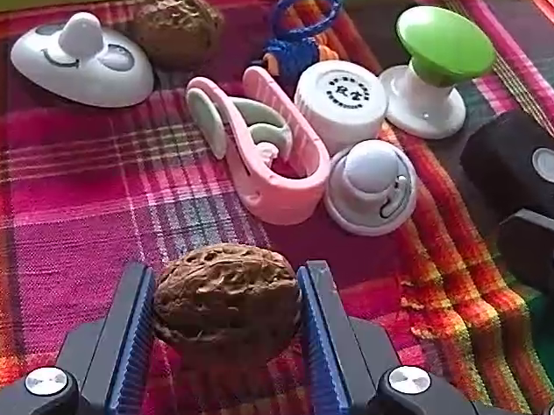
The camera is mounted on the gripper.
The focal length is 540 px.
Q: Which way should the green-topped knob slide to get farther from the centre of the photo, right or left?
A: right
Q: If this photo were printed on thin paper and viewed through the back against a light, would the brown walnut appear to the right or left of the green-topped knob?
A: right
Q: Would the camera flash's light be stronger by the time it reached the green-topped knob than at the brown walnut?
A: no
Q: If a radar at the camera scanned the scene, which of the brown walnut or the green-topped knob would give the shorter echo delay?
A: the brown walnut
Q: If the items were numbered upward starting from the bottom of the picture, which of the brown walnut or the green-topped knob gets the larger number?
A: the green-topped knob
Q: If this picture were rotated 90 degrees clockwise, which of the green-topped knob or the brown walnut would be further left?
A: the brown walnut
